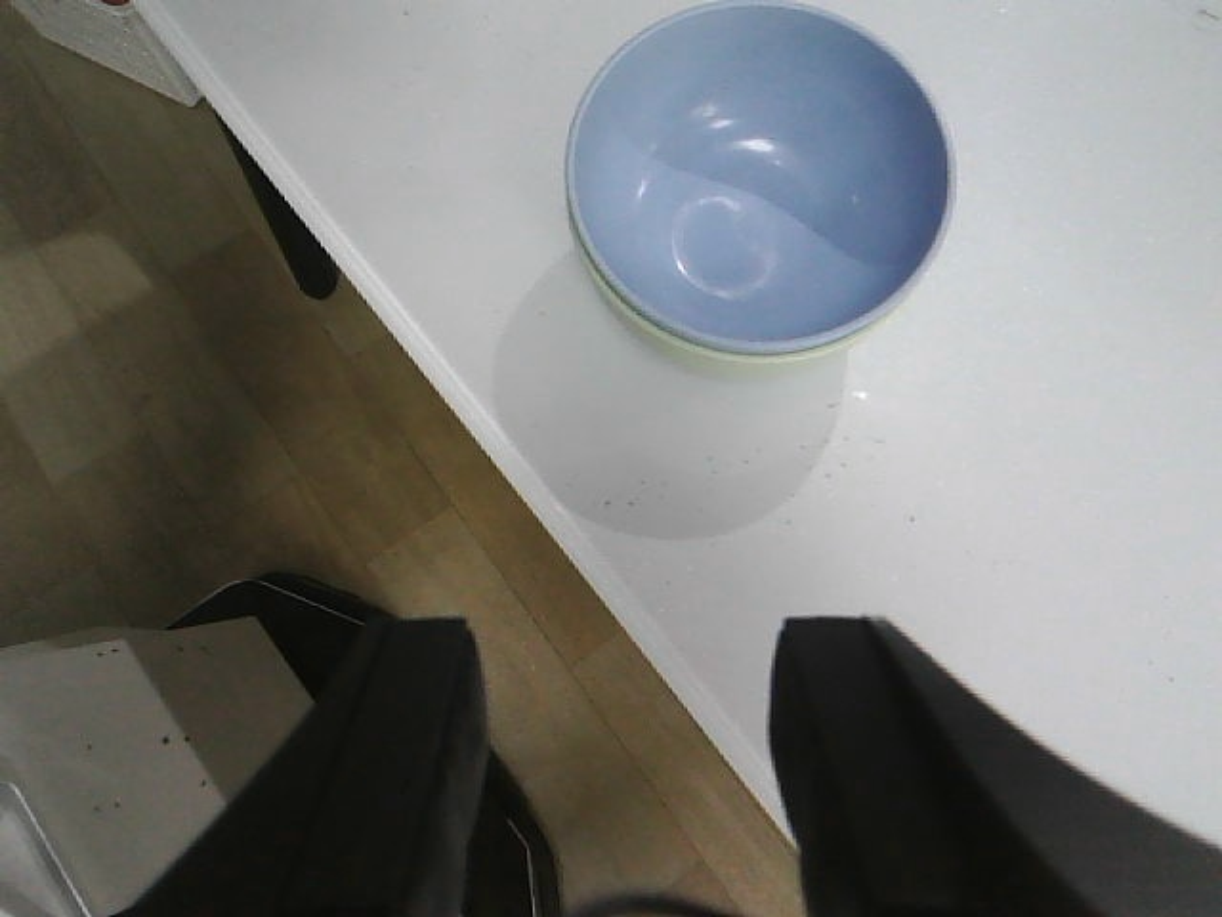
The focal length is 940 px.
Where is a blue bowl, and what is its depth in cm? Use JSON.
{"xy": [757, 167], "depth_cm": 38.7}
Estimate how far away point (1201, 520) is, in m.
0.366
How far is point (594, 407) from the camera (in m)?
0.378
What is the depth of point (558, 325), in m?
0.390
